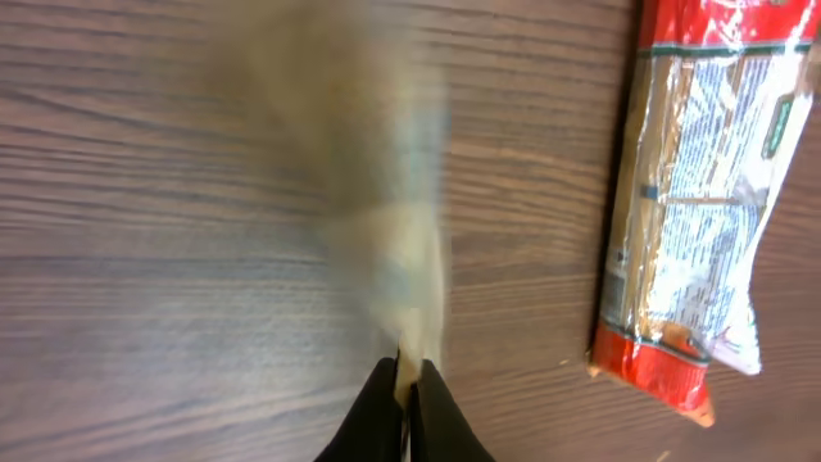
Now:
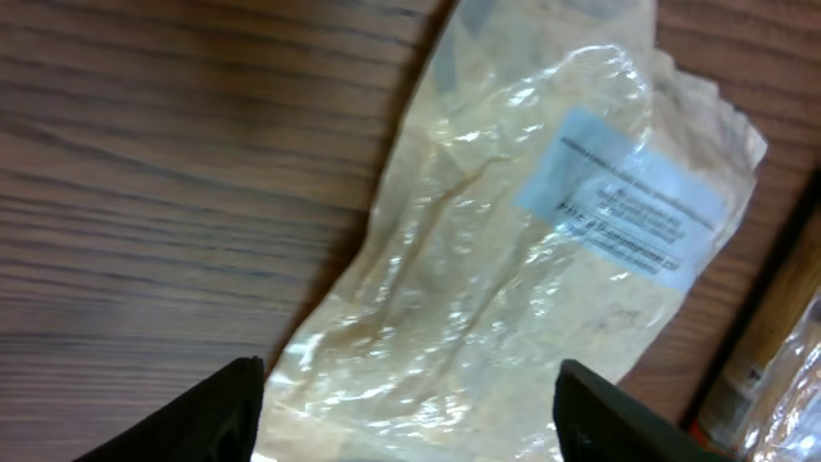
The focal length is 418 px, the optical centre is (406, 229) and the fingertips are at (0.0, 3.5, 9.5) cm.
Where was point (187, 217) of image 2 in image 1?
[136, 153]
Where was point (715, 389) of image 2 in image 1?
[605, 283]
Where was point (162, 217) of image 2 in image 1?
[118, 154]
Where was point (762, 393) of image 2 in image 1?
[628, 269]
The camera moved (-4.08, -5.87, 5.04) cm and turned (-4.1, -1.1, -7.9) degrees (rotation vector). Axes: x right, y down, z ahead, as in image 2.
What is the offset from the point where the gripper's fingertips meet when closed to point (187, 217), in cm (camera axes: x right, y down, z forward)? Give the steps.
Same point in image 1: (136, 153)
Lens distortion: small
Corrected for the turn = (136, 153) rotated by (4.1, 1.1, 7.9) degrees = (157, 86)
Disparity in y = 86 - 217 = -131 px
Pixels from centre = 86 - 229 = -143 px
Depth = (focal length * move down - pixels from centre * move ahead) / disparity = (418 * (-5.87) - (-143) * 5.04) / (-131) = (-2453.66 - (-720.72)) / (-131) = -1732.94 / (-131) = 13.2 cm
Right of the camera = (x - centre x) * depth / focal length = (187 - 406) * 13.2 / 418 = -6.9 cm
Down from the camera = (y - centre y) * depth / focal length = (217 - 229) * 13.2 / 418 = -0.4 cm
From the fingertips = (right, down, depth) - fingertips = (-6.9, -0.4, 13.2) - (0.0, 3.5, 9.5) = (-6.9, -3.9, 3.7) cm
If I closed now, would that point be between the fingertips? no
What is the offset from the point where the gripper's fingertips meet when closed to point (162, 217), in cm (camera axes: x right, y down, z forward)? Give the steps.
Same point in image 1: (118, 154)
Lens distortion: small
Corrected for the turn = (118, 154) rotated by (4.1, 1.1, 7.9) degrees = (139, 85)
Disparity in y = 85 - 217 = -132 px
Pixels from centre = 85 - 229 = -144 px
Depth = (focal length * move down - pixels from centre * move ahead) / disparity = (418 * (-5.87) - (-144) * 5.04) / (-132) = (-2453.66 - (-725.76)) / (-132) = -1727.9 / (-132) = 13.1 cm
Right of the camera = (x - centre x) * depth / focal length = (162 - 406) * 13.1 / 418 = -7.6 cm
Down from the camera = (y - centre y) * depth / focal length = (217 - 229) * 13.1 / 418 = -0.4 cm
From the fingertips = (right, down, depth) - fingertips = (-7.6, -0.4, 13.1) - (0.0, 3.5, 9.5) = (-7.6, -3.9, 3.6) cm
If I closed now, would that point be between the fingertips? no
